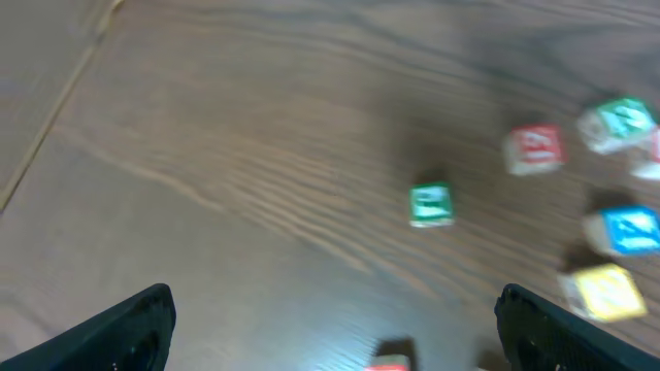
Prompt: To get the yellow cube turned cornerwise to the blue-edged cube at (x=622, y=231), which way does it have to go in the frame: down or up? Format: JSON
Response: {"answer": "up"}

Prompt: In which horizontal direction in the image should the gripper be moved to increase its clearance from the blue-edged cube at (x=622, y=231)? Format: JSON
Response: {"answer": "left"}

Prompt: State whether the yellow cube turned cornerwise appears to the left or right of the gripper in the photo. Format: JSON
Response: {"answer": "right"}

Prompt: Would the gripper's fingertips pass the yellow cube turned cornerwise on a forward move of 7 inches? Format: JSON
Response: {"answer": true}

